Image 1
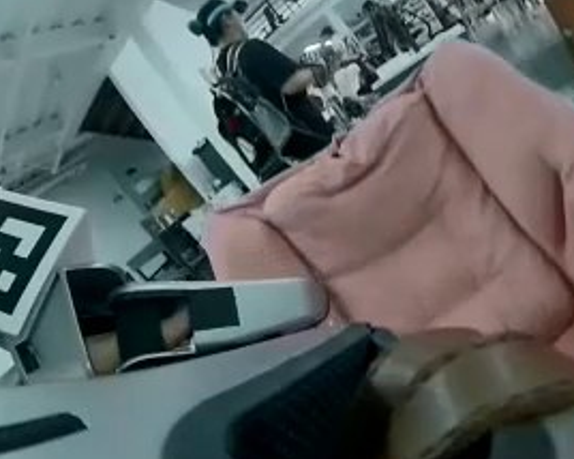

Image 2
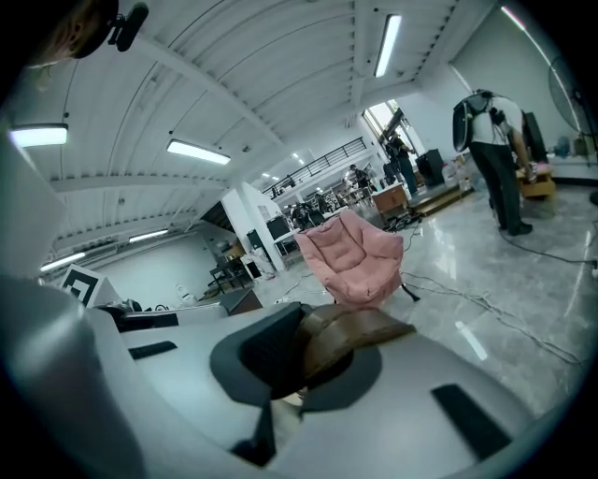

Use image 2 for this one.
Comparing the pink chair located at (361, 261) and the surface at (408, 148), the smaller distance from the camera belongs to the pink chair located at (361, 261).
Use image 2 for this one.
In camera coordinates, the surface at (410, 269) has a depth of 1230 millimetres.
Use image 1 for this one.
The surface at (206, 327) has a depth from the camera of 144 millimetres.
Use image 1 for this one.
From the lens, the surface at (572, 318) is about 362 millimetres away.
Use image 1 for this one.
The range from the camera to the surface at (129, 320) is 140 millimetres.
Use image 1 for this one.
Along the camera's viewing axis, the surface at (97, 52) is 2865 millimetres out.
